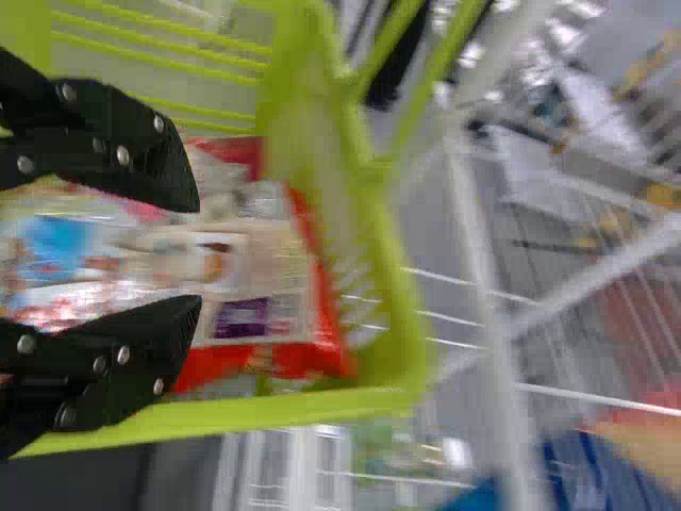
Input: what depth is pixel column 75, row 95 at
Options: 4.4 inches | 8.3 inches
Output: 4.4 inches
Input: Which of pixel column 605, row 105 and pixel column 565, row 447 is at the front, depth-wise?
Options: pixel column 565, row 447 | pixel column 605, row 105
Output: pixel column 565, row 447
Input: Okay, pixel column 635, row 449 versus pixel column 391, row 81: which one's closer to the camera?
Options: pixel column 635, row 449 | pixel column 391, row 81
Output: pixel column 635, row 449
Input: How far back from the lens is pixel column 661, row 452?
Options: 22.1 inches | 8.7 inches | 13.9 inches
Output: 8.7 inches
Input: I want to know how far pixel column 62, row 376 is from the camera.
Options: 4.5 inches | 0.7 inches | 2.4 inches | 1.2 inches
Output: 4.5 inches
Input: Length of the straight line joining pixel column 391, row 81 and pixel column 605, row 105?
Options: 7.9 inches | 13.2 inches | 37.4 inches | 22.3 inches
Output: 37.4 inches
Input: How distant is pixel column 75, row 95 from pixel column 565, row 447?
Options: 45.4 inches | 22.6 inches | 11.3 inches
Output: 11.3 inches
